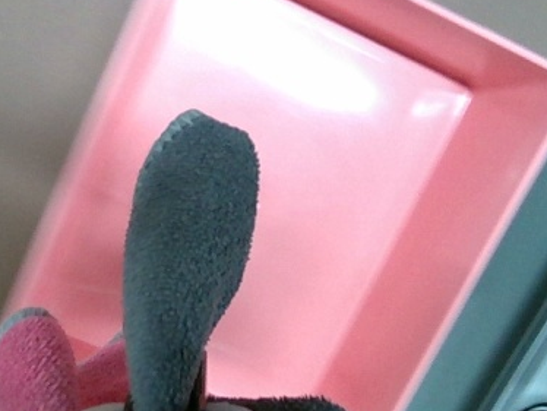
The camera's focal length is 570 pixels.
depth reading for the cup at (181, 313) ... Cup not found
